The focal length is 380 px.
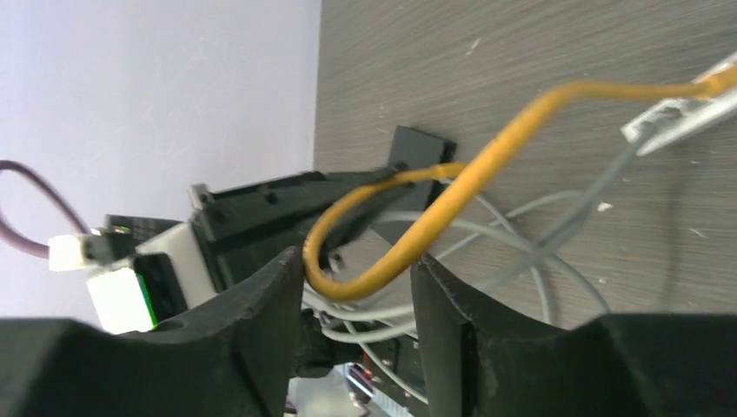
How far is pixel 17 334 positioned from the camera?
34 millimetres

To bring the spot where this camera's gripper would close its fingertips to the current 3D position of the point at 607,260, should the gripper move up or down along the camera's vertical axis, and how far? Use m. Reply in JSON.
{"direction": "down", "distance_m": 0.022}

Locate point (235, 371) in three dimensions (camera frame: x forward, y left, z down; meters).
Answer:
(0.065, 0.022, 0.027)

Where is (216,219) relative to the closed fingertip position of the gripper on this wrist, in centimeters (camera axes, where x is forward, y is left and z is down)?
(6.6, 8.1, -1.5)

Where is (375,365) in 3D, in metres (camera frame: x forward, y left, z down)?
(0.579, -0.018, 0.235)

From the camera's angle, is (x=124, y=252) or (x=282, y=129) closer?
(x=124, y=252)

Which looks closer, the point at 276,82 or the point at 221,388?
the point at 221,388

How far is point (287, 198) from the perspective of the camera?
0.743 feet

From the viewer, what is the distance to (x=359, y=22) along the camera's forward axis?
2.167 feet

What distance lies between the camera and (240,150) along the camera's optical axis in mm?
791

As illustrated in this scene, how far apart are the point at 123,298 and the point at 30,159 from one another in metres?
0.621

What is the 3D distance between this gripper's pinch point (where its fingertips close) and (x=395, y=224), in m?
0.379

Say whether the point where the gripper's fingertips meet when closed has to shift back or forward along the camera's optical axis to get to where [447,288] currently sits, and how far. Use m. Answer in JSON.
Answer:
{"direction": "back", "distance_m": 0.053}

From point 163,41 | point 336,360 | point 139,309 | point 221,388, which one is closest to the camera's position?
point 221,388

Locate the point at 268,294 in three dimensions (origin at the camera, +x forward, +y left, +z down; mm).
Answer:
(94, 24, 20)

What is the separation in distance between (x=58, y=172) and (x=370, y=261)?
0.550 metres

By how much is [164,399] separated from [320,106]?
78.0 centimetres

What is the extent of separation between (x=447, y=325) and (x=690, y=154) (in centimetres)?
29.6

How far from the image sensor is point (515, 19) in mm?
395

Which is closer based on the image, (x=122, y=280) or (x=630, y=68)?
(x=122, y=280)

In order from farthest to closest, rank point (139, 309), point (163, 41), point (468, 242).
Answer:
1. point (163, 41)
2. point (468, 242)
3. point (139, 309)

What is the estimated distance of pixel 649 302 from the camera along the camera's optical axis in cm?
28.9

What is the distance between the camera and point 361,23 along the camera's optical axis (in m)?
0.653

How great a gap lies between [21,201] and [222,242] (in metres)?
0.618

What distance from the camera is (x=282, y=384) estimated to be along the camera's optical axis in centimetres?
10.0

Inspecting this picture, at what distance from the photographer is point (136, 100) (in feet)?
2.247

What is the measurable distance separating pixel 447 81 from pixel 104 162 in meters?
0.604
